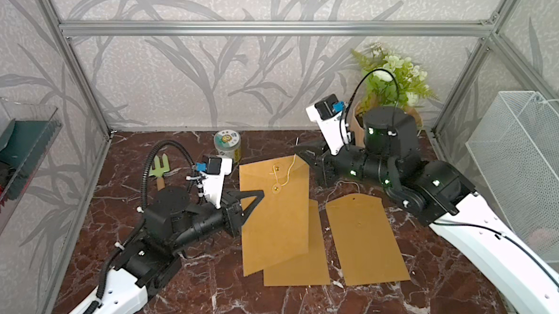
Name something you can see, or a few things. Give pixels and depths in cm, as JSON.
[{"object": "aluminium frame back bar", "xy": [453, 28], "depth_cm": 95.5}, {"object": "green dustpan scoop", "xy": [9, 167], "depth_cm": 67.8}]
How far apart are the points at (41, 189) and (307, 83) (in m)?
0.833
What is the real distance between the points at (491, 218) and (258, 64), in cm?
78.6
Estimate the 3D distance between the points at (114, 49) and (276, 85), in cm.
49.8
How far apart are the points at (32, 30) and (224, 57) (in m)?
0.502
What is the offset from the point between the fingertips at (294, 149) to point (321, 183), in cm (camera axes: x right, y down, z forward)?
3.8, 6.0, -7.9
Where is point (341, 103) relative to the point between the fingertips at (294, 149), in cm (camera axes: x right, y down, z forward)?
5.9, -6.8, -12.4
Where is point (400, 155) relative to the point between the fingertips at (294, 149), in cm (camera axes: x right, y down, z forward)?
12.8, 1.3, -18.3
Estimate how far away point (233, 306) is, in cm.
85.1
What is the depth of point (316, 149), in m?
0.595
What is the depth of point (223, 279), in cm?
89.1
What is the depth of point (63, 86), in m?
1.023
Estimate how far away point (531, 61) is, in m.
0.861
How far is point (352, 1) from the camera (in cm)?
92.5
